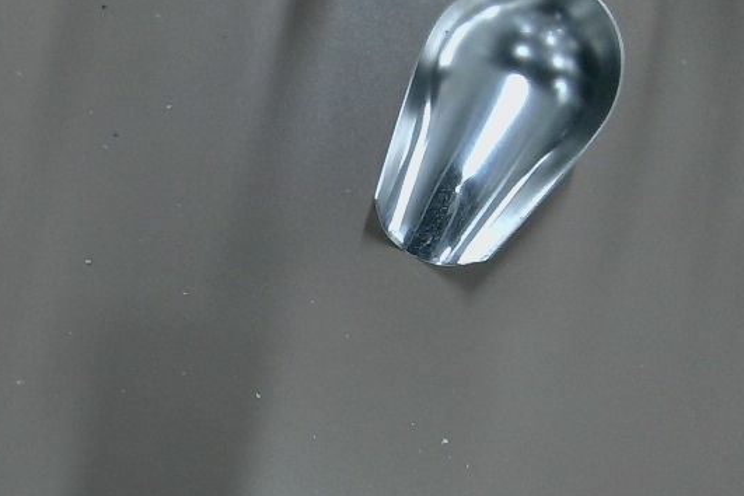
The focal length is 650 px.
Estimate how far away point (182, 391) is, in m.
0.35
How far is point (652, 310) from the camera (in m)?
0.35
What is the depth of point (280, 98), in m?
0.36
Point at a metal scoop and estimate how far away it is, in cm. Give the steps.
Position in the image: (499, 112)
Opposite edges: (410, 82), (587, 145)
Size in the image = √((587 - 410)² + (145 - 82)²) = 188 px
Real size ≈ 9.4 cm
Depth = focal length · real size / size in the image = 650 · 9.4 / 188 = 32.5 cm
